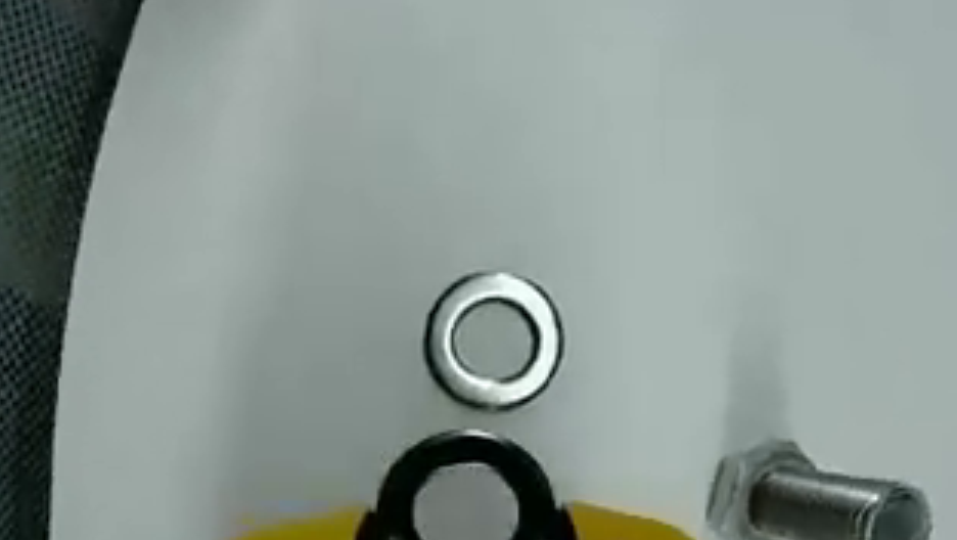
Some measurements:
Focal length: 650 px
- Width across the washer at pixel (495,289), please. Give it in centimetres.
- approximately 3.6cm
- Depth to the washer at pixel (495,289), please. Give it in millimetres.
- approximately 176mm
